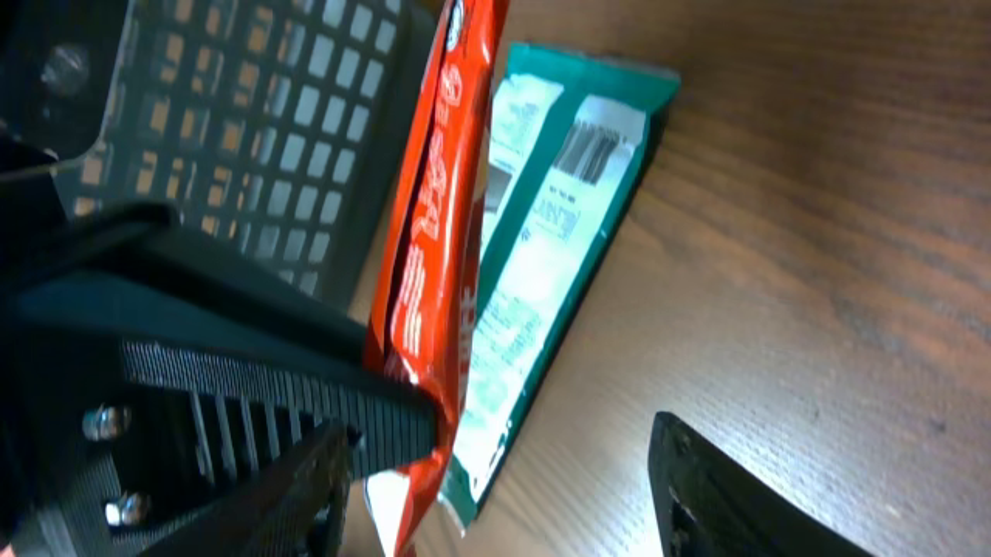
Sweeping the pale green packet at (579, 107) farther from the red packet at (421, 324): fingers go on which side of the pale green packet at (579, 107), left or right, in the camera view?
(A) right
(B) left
B
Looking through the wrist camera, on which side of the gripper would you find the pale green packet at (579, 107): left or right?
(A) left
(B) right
B
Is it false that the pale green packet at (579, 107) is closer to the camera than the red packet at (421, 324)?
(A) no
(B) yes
B
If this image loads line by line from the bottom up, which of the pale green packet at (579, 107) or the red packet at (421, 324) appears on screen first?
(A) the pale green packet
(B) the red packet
B
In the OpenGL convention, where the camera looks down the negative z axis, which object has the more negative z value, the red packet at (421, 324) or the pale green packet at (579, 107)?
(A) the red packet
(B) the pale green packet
B
